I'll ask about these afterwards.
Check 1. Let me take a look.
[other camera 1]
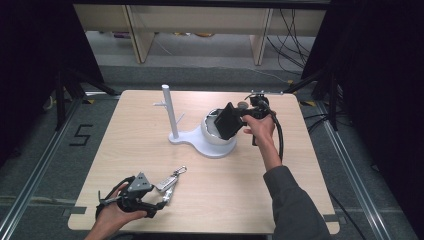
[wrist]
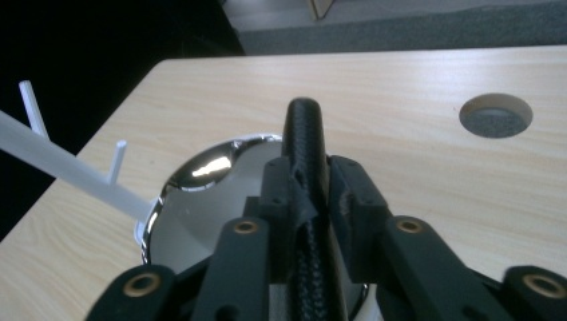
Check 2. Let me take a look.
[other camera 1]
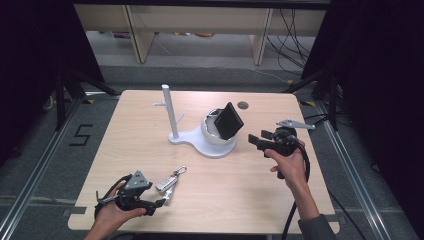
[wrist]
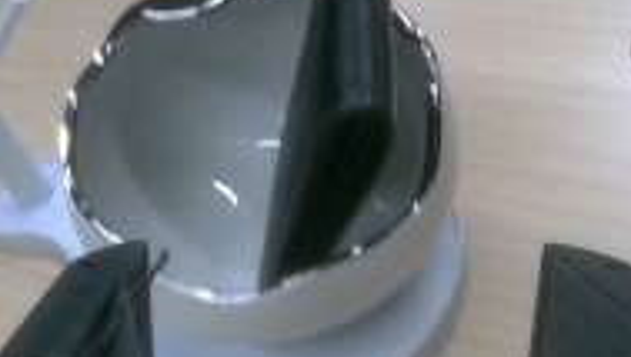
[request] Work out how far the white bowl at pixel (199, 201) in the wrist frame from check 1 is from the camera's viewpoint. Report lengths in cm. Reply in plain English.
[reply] Estimated at 16.7 centimetres.
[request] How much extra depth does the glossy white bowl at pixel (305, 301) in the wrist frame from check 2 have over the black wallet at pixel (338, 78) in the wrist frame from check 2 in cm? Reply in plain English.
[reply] My estimate is 4.4 centimetres.
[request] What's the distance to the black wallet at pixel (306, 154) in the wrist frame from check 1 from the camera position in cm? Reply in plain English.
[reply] Roughly 10.9 centimetres.
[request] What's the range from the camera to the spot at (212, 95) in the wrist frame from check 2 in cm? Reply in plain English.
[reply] It's about 27.7 centimetres away.
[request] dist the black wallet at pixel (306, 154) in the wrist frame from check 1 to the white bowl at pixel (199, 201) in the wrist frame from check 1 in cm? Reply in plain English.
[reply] I'd say 8.5 centimetres.
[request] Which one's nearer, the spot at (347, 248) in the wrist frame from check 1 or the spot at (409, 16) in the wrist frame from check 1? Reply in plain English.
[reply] The closer one is the spot at (347, 248) in the wrist frame from check 1.
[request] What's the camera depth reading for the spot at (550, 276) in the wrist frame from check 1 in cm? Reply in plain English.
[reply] Looks like 5.6 centimetres.
